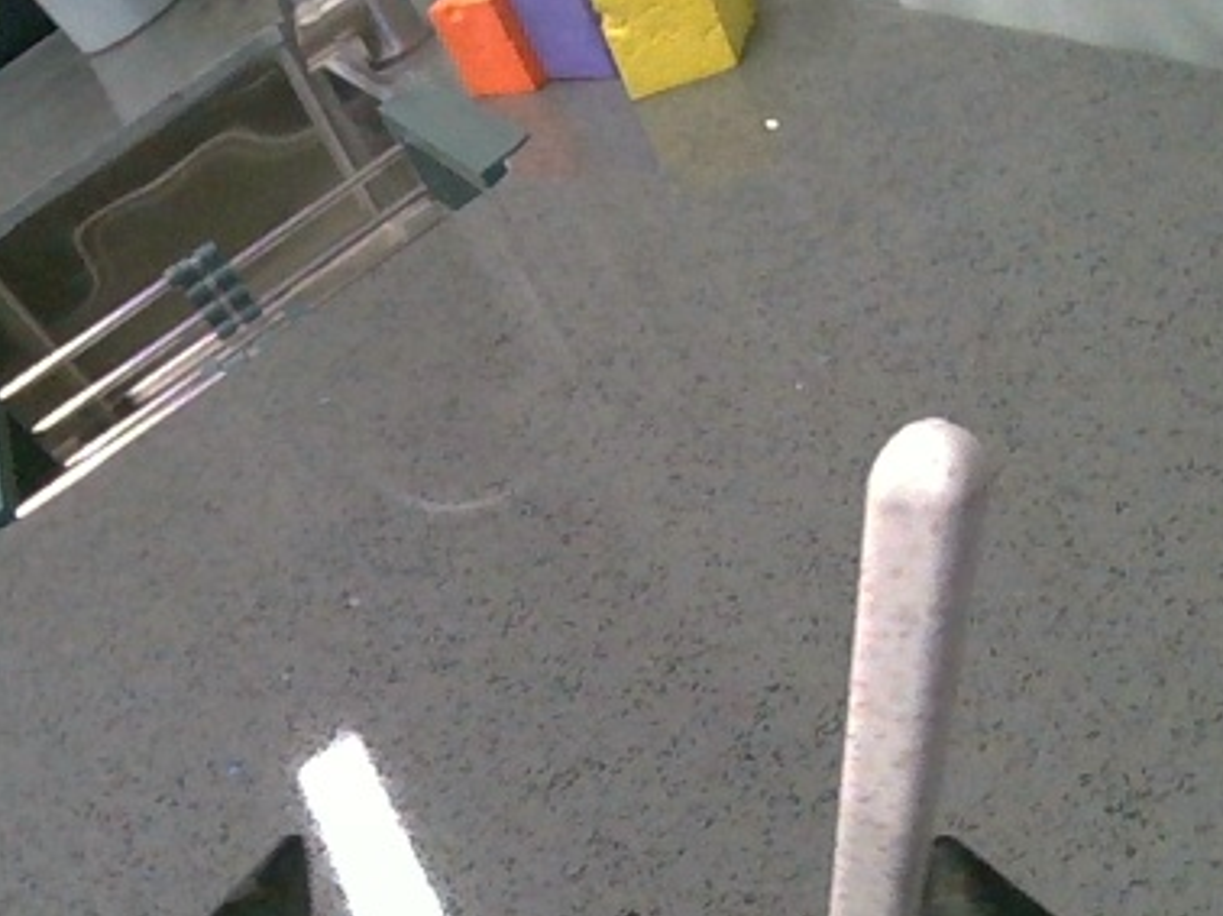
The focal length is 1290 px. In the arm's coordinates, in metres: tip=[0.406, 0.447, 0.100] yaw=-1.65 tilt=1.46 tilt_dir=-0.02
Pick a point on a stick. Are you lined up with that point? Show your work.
Stick: pixel (871, 859)
Where the gripper would land if lowered vertically: below the picture
Offset right in the picture ~ 0.021 m
Offset up in the picture ~ -0.006 m (measured in the arm's xy plane; from this camera angle, the point appears above the landing spot)
Picture right, in the arm's axes = (cos(yaw), sin(yaw)) = (cos(-1.65), sin(-1.65)) = (-0.079, -0.997)
Picture up, in the arm's axes = (-sin(yaw), cos(yaw)) = (0.997, -0.079)
Move = offset right * picture right + offset up * picture up = 0.021 * (-0.079, -0.997) + (-0.006) * (0.997, -0.079) = (-0.008, -0.020) m
Goal = tip + move = (0.406, 0.447) + (-0.008, -0.020) = (0.398, 0.427) m
Length of the move = sqrt((-0.008)**2 + (-0.020)**2) = 0.022 m
Lined up (within 0.02 m)? 0.022 >= 0.02, so no
